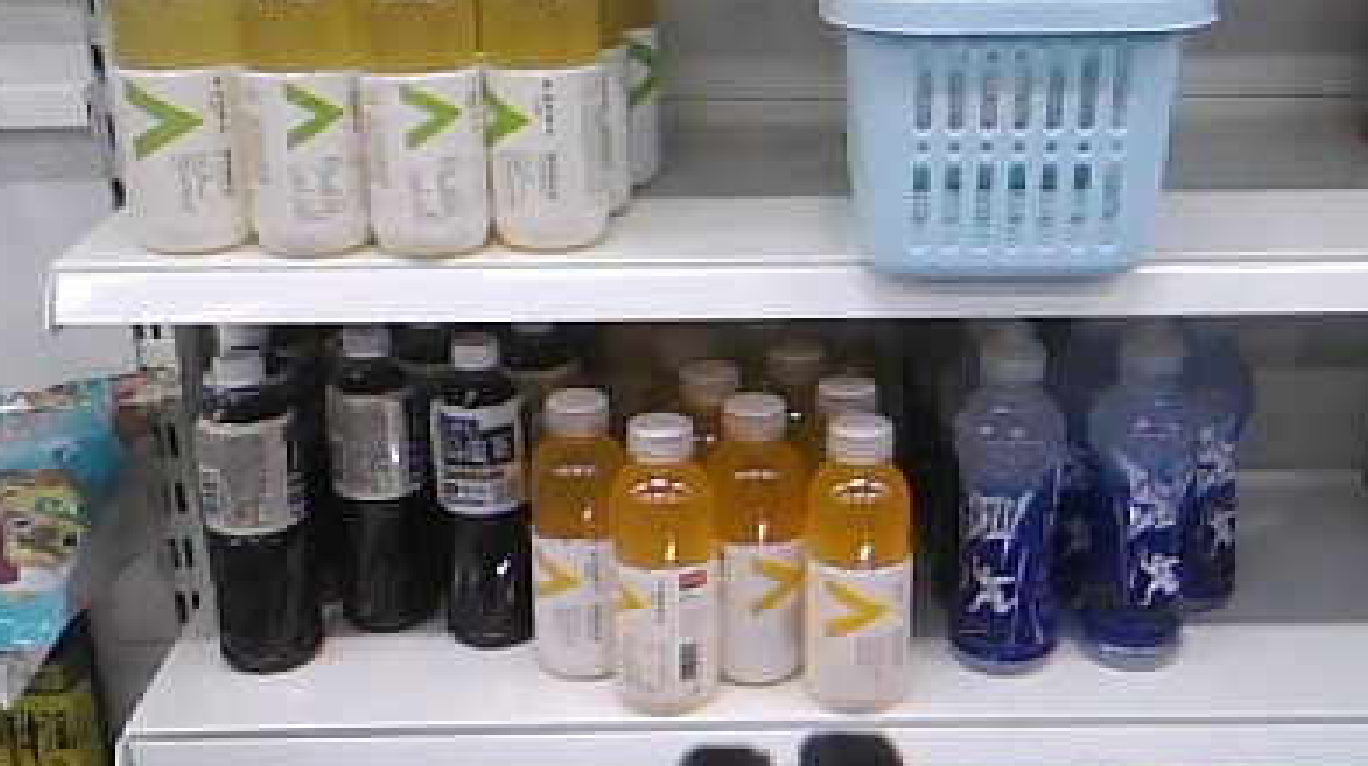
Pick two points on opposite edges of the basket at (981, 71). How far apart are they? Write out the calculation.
Physical span ~ 16.3 cm
Edge pixels: (849, 74), (1178, 67)
Span in pixels = sqrt((1178 - 849)**2 + (74 - 67)**2) = 329 px
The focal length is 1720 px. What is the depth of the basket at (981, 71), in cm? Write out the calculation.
Distance = focal length * physical span / span in pixels = 1720 * 16.3 / 329 = 85.2 cm
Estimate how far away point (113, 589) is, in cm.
138.4
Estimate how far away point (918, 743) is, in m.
1.052
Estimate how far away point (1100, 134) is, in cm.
86.9
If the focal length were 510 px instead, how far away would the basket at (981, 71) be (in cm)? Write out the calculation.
Distance = focal length * physical span / span in pixels = 510 * 16.3 / 329 = 25.3 cm
